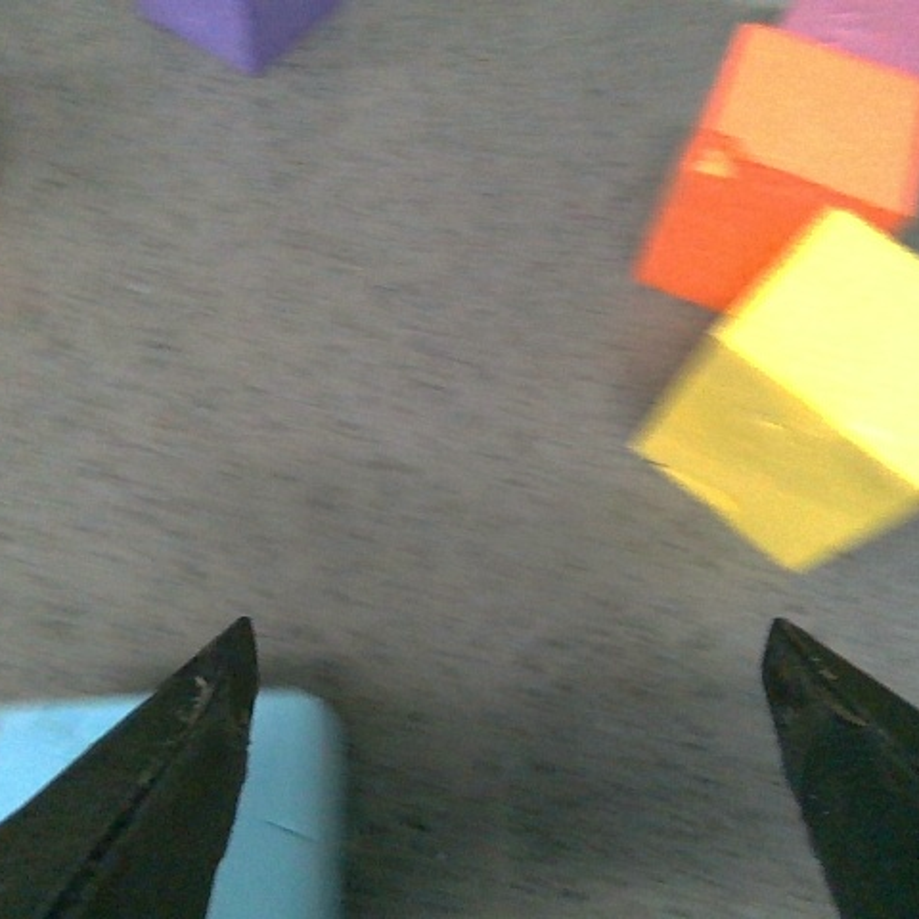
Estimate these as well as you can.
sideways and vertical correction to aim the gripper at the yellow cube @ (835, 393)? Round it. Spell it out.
right: seven centimetres, up: one centimetre

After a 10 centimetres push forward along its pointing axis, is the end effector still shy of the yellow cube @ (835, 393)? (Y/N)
N

